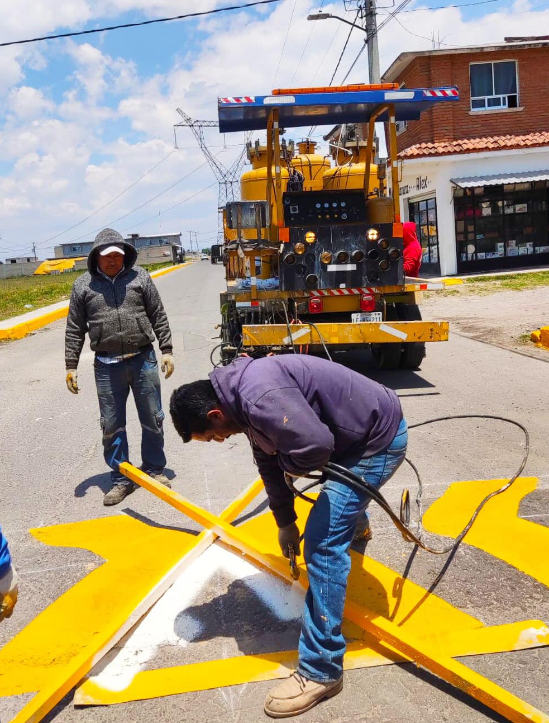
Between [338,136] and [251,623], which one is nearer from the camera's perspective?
[251,623]

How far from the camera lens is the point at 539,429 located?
6071 mm

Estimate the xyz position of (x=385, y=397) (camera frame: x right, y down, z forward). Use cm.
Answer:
(48, 15, 293)

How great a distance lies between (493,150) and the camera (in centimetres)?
2059

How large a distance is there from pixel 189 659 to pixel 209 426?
1.13 metres

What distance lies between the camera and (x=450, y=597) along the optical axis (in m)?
3.44

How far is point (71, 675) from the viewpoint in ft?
9.13

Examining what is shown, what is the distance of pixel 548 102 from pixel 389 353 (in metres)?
16.9

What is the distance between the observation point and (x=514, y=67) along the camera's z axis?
21451 mm

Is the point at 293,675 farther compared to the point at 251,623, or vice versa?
the point at 251,623

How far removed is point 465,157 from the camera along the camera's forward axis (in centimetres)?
2051

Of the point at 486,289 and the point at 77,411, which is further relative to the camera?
the point at 486,289

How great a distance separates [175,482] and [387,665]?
8.80 ft

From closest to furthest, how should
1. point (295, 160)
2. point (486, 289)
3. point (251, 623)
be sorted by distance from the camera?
point (251, 623)
point (295, 160)
point (486, 289)

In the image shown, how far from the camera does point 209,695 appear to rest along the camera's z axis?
2.80 m

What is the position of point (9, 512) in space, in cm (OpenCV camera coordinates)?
(-194, 110, 491)

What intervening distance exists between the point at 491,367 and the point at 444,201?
540 inches

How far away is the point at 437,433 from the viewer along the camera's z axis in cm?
618

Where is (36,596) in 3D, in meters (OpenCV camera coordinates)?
(-1.29, 1.27, 3.67)

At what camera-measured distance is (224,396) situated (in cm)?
267

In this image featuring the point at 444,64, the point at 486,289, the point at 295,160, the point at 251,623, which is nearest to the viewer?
the point at 251,623

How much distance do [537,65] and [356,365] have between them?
16820mm

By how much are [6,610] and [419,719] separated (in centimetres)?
157
